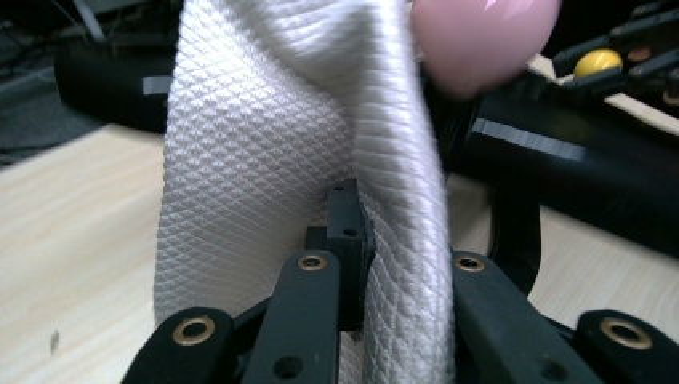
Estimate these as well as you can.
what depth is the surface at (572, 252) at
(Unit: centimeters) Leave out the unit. 33.1
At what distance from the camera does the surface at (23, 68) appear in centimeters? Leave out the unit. 149.2
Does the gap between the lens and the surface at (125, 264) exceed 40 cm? no
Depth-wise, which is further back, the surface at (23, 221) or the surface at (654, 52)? surface at (23, 221)
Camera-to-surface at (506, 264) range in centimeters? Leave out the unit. 30.9
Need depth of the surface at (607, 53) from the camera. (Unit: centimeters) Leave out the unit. 27.6
